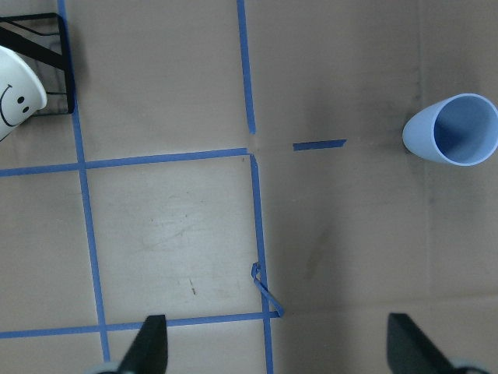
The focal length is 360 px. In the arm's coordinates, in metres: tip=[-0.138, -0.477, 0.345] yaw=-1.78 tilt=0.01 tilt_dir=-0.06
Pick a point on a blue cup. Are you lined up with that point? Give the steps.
Blue cup: at (454, 132)
Where the gripper would land: (260, 205)
Error right in the picture: about 0.251 m
Error up in the picture: about 0.097 m
Picture right, in the arm's axes = (cos(yaw), sin(yaw)) = (cos(-1.78), sin(-1.78)) = (-0.208, -0.978)
Picture up, in the arm's axes = (-sin(yaw), cos(yaw)) = (0.978, -0.208)
Move = error right * picture right + error up * picture up = 0.251 * (-0.208, -0.978) + 0.097 * (0.978, -0.208) = (0.043, -0.266) m
Goal = tip + move = (-0.138, -0.477) + (0.043, -0.266) = (-0.095, -0.743) m
Length of the move = sqrt(0.043^2 + (-0.266)^2) = 0.269 m
Lined up (within 0.02 m)? 0.269 >= 0.02, so no
